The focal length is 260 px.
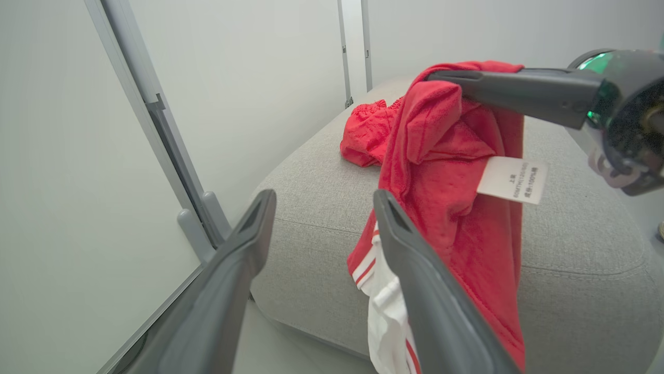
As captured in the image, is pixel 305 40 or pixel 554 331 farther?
pixel 305 40

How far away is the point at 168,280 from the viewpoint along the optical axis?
0.596 meters

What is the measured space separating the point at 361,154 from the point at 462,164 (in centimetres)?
24.5

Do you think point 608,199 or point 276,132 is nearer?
point 608,199

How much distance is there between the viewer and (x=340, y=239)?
1.079 ft

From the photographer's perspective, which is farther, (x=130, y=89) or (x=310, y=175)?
(x=130, y=89)

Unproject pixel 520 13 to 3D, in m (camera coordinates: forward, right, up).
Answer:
(0.950, 0.750, 0.690)

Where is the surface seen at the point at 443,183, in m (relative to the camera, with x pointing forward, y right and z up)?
(0.150, 0.066, 0.002)

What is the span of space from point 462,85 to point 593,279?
242mm

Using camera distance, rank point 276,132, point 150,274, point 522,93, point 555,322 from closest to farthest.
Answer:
point 522,93 < point 555,322 < point 150,274 < point 276,132

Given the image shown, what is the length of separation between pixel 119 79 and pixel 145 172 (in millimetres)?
185

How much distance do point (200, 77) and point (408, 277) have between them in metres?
0.712

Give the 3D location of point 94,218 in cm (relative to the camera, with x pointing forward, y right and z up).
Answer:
(44.9, -43.2, -5.7)

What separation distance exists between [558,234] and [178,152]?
27.36 inches

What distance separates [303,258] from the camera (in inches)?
13.95

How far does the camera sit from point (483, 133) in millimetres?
148

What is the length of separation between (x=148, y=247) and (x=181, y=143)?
0.244 m

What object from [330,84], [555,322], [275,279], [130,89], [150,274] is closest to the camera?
[555,322]

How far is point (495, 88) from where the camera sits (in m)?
0.129

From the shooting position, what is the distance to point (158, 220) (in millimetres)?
563

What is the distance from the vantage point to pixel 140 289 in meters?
0.536

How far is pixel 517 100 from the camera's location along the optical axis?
0.126 meters

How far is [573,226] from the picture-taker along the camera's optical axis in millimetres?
256
